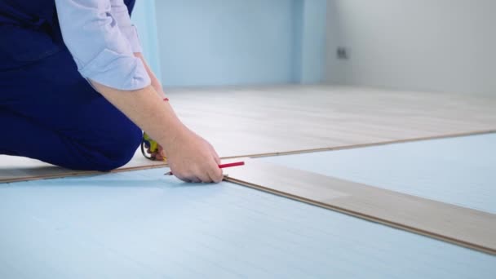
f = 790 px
1. I'd like the real length of the red pencil, please. Give it in feet. Tell me briefly.
I make the red pencil about 0.5 feet.
2. Depth to the red pencil, please. Give it in feet. Tell me briefly.
It's roughly 5.0 feet from the lens.
3. More than 0.06 feet wide: is that true of the red pencil?
Nope.
